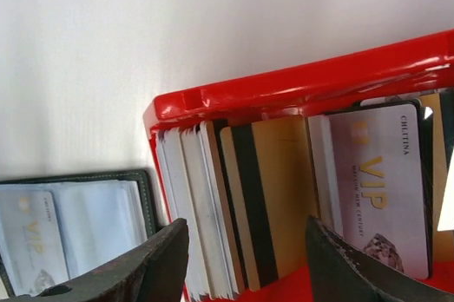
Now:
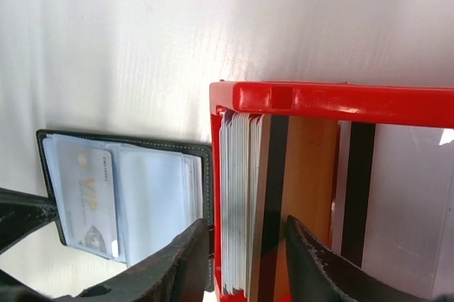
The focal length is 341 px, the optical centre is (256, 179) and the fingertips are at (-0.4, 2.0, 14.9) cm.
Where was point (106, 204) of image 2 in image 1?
[52, 244]
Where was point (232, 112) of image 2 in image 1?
[163, 129]
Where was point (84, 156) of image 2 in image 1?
[25, 201]
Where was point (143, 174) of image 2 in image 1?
[85, 208]
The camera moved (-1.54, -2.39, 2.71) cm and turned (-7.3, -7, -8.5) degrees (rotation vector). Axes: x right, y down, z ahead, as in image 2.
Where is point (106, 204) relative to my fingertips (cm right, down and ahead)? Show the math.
Match in image 1: (52, 244)
Lens distortion: small
With the camera's turn undone = (52, 244) rotated by (7.3, 7, 8.5) degrees = (103, 172)
Disparity in y = 172 - 204 = -32 px
Pixels from centre = 172 - 179 = -7 px
Depth = (focal length * move down - pixels from centre * move ahead) / disparity = (341 * (-2.39) - (-7) * 2.71) / (-32) = (-814.99 - (-18.97)) / (-32) = -796.02 / (-32) = 24.9 cm
Right of the camera = (x - centre x) * depth / focal length = (106 - 256) * 24.9 / 341 = -11.0 cm
Down from the camera = (y - centre y) * depth / focal length = (204 - 179) * 24.9 / 341 = 1.8 cm
Offset = (right, down, depth) - fingertips = (-11.0, 1.8, 24.9) - (-0.4, 2.0, 14.9) = (-10.6, -0.2, 10.0) cm
Between the fingers? no
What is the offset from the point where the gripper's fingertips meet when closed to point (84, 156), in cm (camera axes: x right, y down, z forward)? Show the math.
Match in image 1: (25, 201)
Lens distortion: small
With the camera's turn undone = (25, 201) rotated by (7.3, 7, 8.5) degrees = (83, 128)
Disparity in y = 128 - 156 = -28 px
Pixels from centre = 128 - 179 = -51 px
Depth = (focal length * move down - pixels from centre * move ahead) / disparity = (341 * (-2.39) - (-51) * 2.71) / (-28) = (-814.99 - (-138.21)) / (-28) = -676.78 / (-28) = 24.2 cm
Right of the camera = (x - centre x) * depth / focal length = (84 - 256) * 24.2 / 341 = -12.2 cm
Down from the camera = (y - centre y) * depth / focal length = (156 - 179) * 24.2 / 341 = -1.6 cm
Offset = (right, down, depth) - fingertips = (-12.2, -1.6, 24.2) - (-0.4, 2.0, 14.9) = (-11.8, -3.6, 9.3) cm
Between the fingers? no
